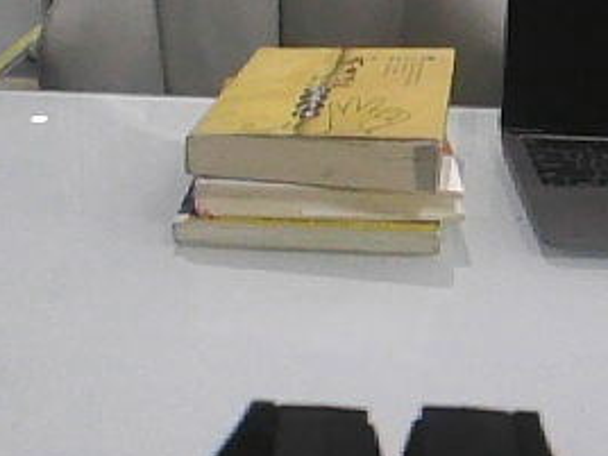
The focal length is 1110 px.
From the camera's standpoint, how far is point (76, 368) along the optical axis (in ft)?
1.697

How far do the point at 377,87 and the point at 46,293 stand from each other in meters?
0.253

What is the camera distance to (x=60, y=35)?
3.454 ft

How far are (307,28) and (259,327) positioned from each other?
0.685m

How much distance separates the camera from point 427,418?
0.110 m

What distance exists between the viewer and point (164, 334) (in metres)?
0.548

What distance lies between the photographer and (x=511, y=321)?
1.851 ft

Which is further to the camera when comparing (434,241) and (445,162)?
(445,162)

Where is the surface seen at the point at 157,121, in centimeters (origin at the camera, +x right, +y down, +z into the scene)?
(-11.0, -8.1, 85.4)

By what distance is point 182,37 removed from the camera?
1.142 metres

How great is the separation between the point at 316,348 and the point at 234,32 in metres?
0.685

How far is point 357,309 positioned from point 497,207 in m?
0.173

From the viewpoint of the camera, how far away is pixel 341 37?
1178 millimetres

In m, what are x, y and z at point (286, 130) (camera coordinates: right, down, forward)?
(-0.009, -0.056, 0.637)

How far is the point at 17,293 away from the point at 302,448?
50.2 centimetres

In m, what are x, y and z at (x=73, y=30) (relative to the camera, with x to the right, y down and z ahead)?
(-0.212, -0.183, 1.055)

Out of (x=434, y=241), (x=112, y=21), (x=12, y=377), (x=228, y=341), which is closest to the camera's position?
(x=12, y=377)

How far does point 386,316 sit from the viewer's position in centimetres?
56.8

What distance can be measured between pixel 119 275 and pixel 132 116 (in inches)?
10.76

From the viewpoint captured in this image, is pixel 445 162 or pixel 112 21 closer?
pixel 445 162

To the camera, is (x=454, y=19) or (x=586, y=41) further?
(x=454, y=19)

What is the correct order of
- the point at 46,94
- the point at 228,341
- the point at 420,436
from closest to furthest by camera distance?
the point at 420,436, the point at 228,341, the point at 46,94

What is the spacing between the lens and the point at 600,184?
0.722m
